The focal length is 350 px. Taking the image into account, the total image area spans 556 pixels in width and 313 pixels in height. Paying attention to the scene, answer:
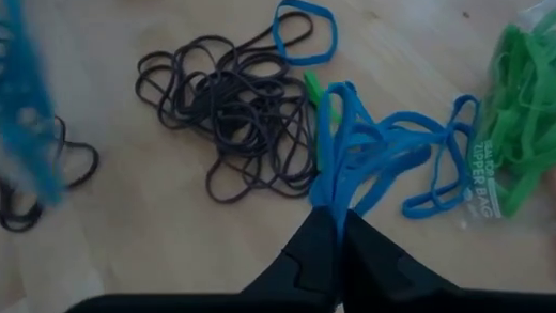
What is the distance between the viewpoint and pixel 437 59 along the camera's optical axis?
24.5 cm

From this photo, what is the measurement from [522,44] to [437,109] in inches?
2.31

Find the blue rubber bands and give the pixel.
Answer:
[380, 153]

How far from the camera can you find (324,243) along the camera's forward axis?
78mm

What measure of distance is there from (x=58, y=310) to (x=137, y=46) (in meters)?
0.200

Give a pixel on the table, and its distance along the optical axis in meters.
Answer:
(166, 260), 0.210 meters

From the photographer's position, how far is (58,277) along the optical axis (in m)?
0.215

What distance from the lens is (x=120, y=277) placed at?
209mm

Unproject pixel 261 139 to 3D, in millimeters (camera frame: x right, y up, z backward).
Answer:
(-11, 11, -232)

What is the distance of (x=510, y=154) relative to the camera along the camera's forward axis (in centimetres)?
17.8

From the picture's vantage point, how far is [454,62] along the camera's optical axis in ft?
0.791

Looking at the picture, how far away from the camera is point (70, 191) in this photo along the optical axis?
0.789ft

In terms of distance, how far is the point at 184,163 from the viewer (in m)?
0.237

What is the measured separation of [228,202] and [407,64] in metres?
0.158

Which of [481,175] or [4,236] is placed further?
[4,236]

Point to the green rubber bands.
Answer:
[535,89]

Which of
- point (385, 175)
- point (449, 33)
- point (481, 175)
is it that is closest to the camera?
point (481, 175)

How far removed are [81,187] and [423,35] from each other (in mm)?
266

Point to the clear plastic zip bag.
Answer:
[551,110]

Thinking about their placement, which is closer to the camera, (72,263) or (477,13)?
(72,263)

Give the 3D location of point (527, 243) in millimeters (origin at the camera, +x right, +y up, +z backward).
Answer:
(138, -48, -182)
